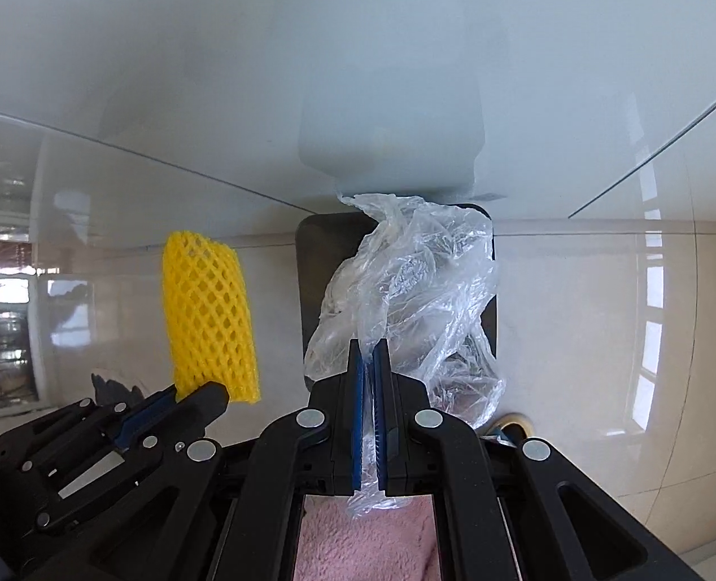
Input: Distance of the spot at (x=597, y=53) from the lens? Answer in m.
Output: 0.091
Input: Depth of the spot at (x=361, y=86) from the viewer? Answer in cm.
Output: 14.3
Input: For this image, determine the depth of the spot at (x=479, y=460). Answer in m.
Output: 0.063
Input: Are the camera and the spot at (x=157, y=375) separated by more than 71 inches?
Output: No
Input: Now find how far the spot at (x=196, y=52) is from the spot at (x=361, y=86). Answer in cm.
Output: 7.8
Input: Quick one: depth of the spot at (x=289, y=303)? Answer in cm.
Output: 74.5
